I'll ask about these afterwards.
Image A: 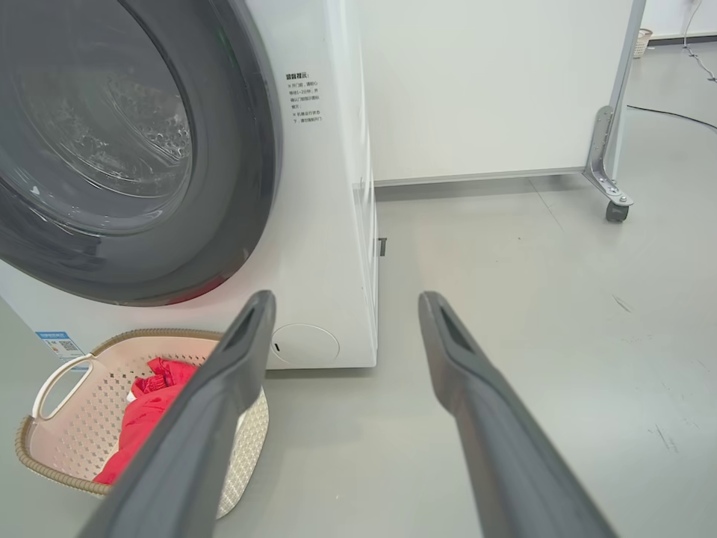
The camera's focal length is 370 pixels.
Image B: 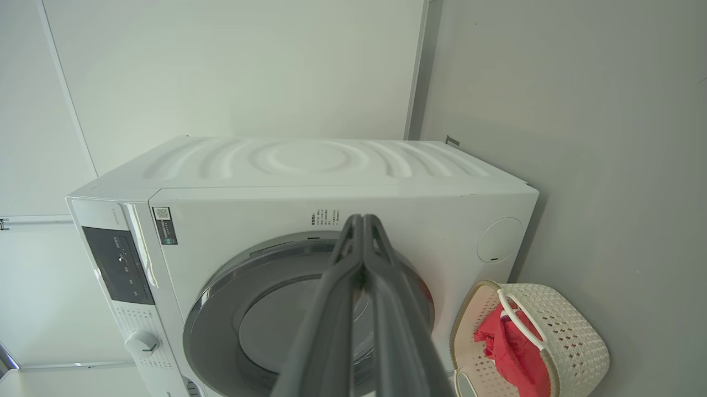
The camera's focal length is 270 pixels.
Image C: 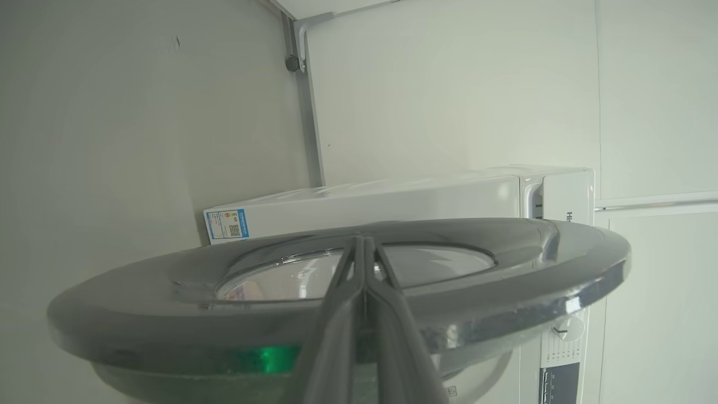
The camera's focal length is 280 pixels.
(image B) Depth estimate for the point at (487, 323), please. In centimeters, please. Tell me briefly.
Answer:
The point at (487, 323) is at a depth of 51 cm.
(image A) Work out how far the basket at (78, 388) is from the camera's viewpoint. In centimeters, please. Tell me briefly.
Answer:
The scene depth at the basket at (78, 388) is 47 cm.
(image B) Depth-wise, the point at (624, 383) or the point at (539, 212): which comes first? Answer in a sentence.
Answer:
Of the point at (624, 383) and the point at (539, 212), the camera is closer to the point at (624, 383).
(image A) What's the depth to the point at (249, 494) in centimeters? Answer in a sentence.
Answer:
Relative to the camera, the point at (249, 494) sits at a depth of 45 cm.
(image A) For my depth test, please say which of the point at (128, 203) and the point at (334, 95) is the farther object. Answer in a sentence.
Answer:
Of the point at (128, 203) and the point at (334, 95), the one sitting further away is the point at (128, 203).
